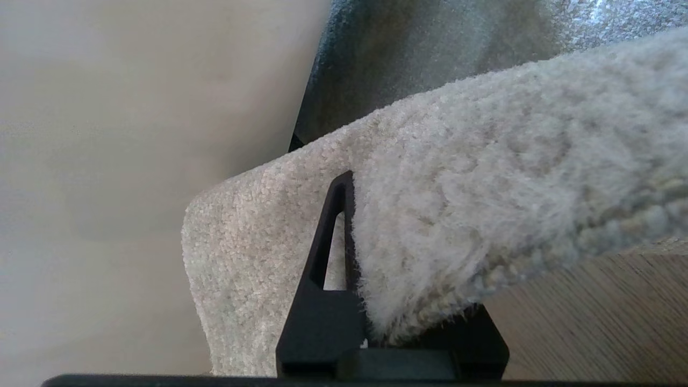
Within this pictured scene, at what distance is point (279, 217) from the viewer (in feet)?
0.48

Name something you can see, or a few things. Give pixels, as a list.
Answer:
- floor (602,323)
